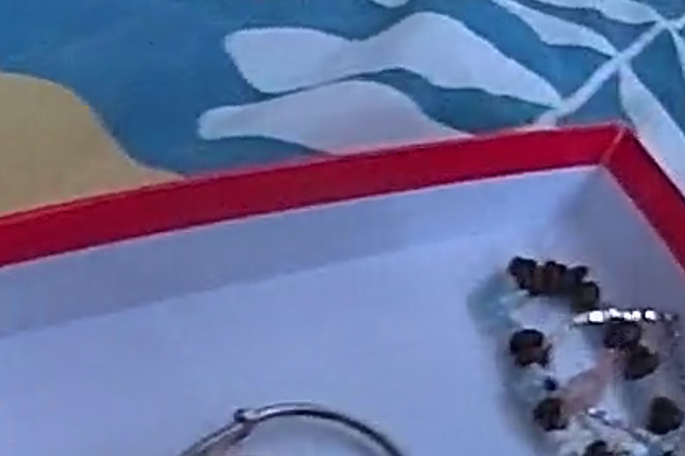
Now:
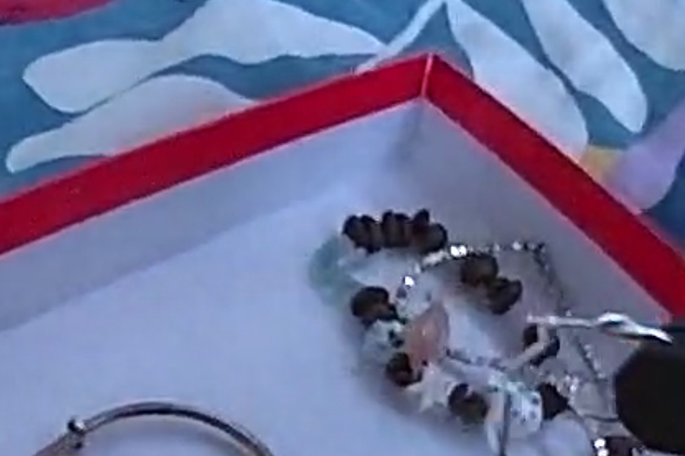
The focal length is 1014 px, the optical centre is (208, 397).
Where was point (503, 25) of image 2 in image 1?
[666, 104]
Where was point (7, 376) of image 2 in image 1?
[185, 340]
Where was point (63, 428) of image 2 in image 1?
[231, 416]
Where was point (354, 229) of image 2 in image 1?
[519, 270]
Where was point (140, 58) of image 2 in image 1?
[338, 55]
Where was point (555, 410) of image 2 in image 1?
out of view
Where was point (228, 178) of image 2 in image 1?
[423, 199]
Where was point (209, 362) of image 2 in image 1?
[375, 371]
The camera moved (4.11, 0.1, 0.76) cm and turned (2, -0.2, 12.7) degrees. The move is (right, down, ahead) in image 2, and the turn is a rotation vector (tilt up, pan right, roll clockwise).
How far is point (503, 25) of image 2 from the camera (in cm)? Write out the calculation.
In image 1: (666, 104)
Lens distortion: too large to triangulate
Estimated depth ≈ 34.1 cm
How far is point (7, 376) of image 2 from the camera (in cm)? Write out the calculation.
In image 1: (185, 340)
Lens distortion: small
With the camera's turn undone = (185, 340) rotated by (-2, 0.2, -12.7) degrees = (180, 381)
Disparity in x = 180 − 7 = 173 px
Pixels from centre = 180 − 208 = -28 px
Depth = (focal length × move right − pixels from centre × move ahead) / disparity = (1014 × 4.11 − (-28) × 0.76) / 173 = (4167.54 − (-21.28)) / 173 = 4188.82 / 173 = 24.2 cm
